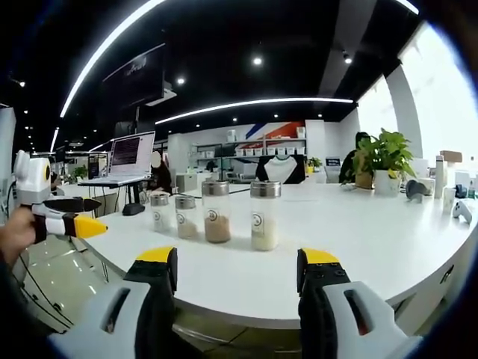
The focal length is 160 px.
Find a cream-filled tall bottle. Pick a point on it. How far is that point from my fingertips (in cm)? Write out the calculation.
Where the fingertips would meet: pixel (250, 243), depth ≈ 12.8 cm
Cream-filled tall bottle: pixel (265, 214), depth ≈ 25.7 cm
Forward = object depth - fingertip depth = 25.7 - 12.8 = 12.9 cm
Right of the fingertips ≈ 3.6 cm
Down from the fingertips ≈ 0.3 cm
Distance = √(forward² + right² + down²) = √(12.9² + 3.6² + 0.3²) = 13.4 cm
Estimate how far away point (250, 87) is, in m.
3.46
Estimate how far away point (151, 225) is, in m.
0.38
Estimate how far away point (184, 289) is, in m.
0.16
